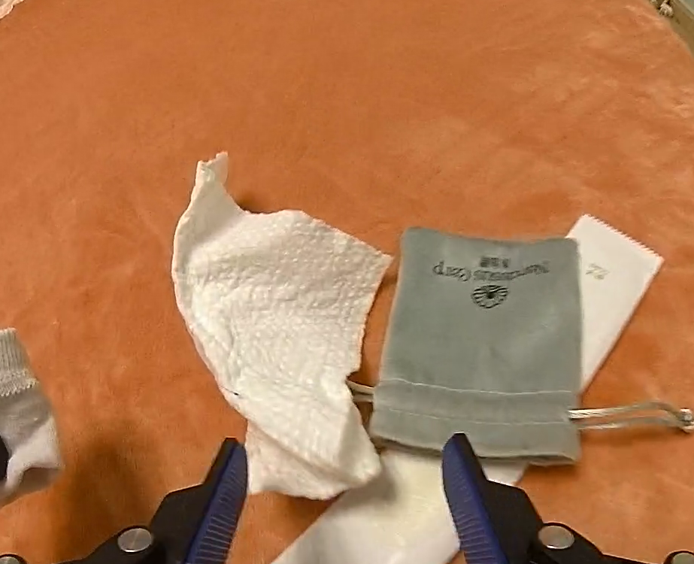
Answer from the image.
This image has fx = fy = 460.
the spot at [456, 335] camera range (millimetres): 168
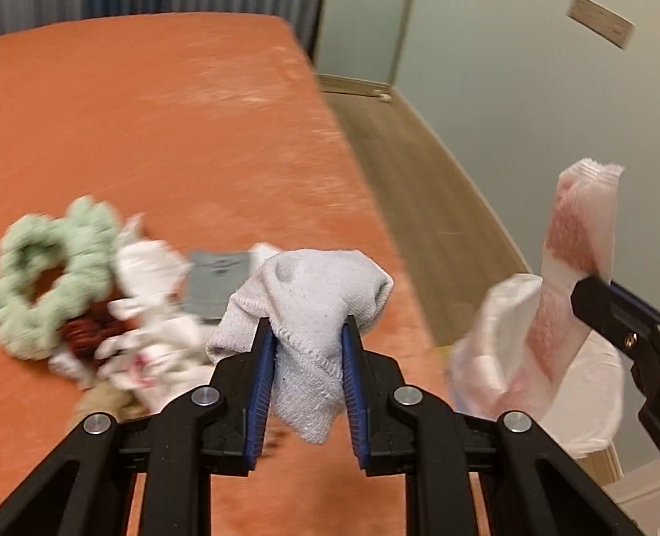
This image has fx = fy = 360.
the spot at [153, 428] camera range (millimetres): 69
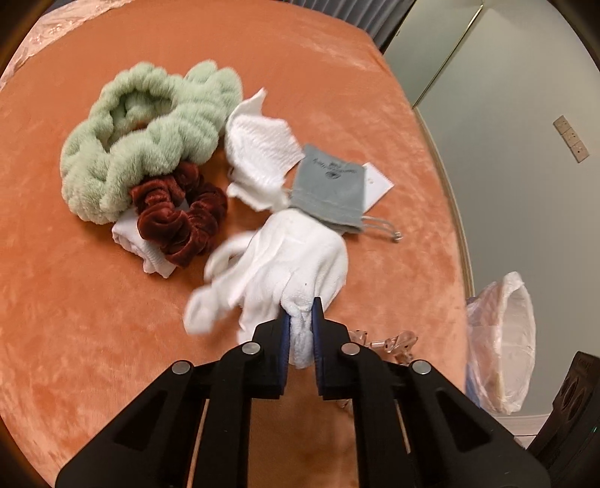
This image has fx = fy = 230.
the spot at [385, 233] camera range (millimetres): 227
